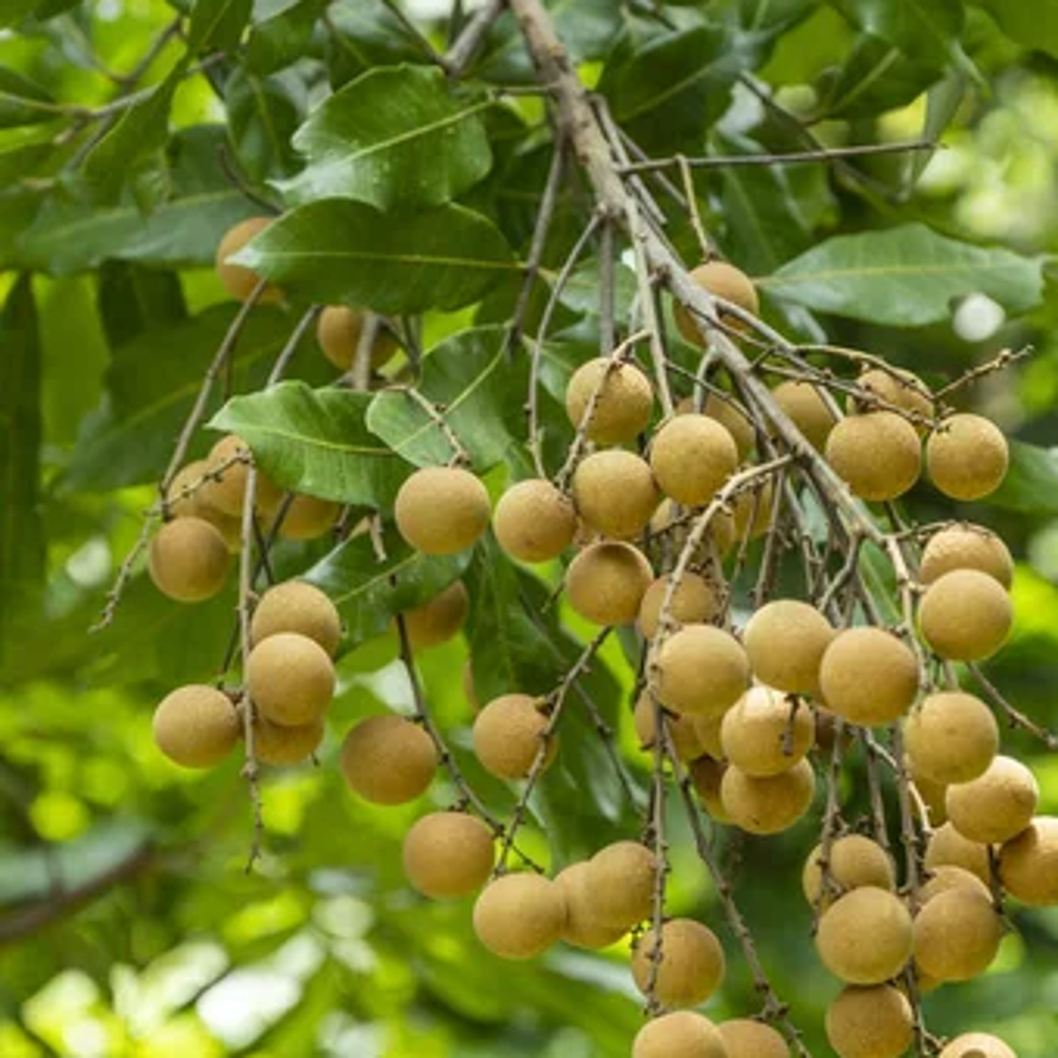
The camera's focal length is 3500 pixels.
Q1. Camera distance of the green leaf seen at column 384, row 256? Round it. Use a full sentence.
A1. Seen from the camera, the green leaf seen at column 384, row 256 lies at a depth of 98 cm.

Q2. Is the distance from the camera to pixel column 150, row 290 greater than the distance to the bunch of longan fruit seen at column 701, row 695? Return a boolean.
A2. True

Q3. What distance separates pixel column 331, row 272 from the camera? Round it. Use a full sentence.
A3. The z-distance from the camera to pixel column 331, row 272 is 97 cm.

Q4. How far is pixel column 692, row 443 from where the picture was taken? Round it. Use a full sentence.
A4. The distance from the camera to pixel column 692, row 443 is 83 cm.

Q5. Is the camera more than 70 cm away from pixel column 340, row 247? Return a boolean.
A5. True

